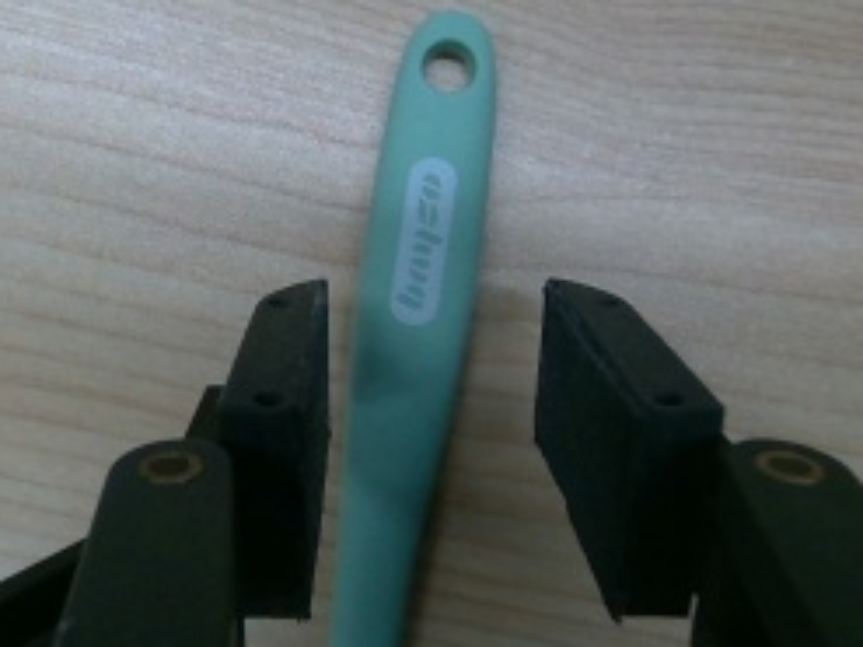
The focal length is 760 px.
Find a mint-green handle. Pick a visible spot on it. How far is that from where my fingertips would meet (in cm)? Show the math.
Where the fingertips would meet: at (432, 337), depth ≈ 11.2 cm
Mint-green handle: at (428, 211), depth ≈ 11.7 cm
Ahead = object depth − fingertip depth = 11.7 − 11.2 = 0.5 cm
Right of the fingertips ≈ 0.0 cm
Down from the fingertips ≈ -1.9 cm
Total distance = √(ahead² + right² + down²) = √(0.5² + 0.0² + (-1.9)²) = 2.0 cm
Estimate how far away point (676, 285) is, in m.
0.123
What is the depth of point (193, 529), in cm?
6.0
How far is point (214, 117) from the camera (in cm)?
12.3
